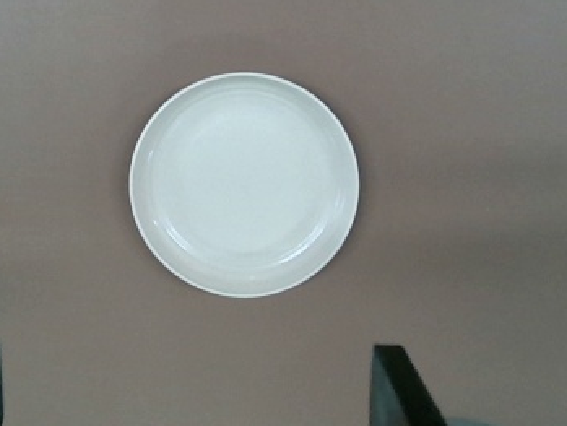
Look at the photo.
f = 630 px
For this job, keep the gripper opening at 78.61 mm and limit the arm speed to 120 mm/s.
In a straight line, how far is the round cream-beige plate at x=246, y=184 from the fingertips?
The gap is 39.8 centimeters.

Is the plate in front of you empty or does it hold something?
The plate is empty.

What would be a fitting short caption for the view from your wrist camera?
A round dish rests on a plain surface, seen from above.

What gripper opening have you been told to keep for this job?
The gripper opening should be kept at 78.61 mm.

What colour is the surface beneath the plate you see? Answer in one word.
Brown

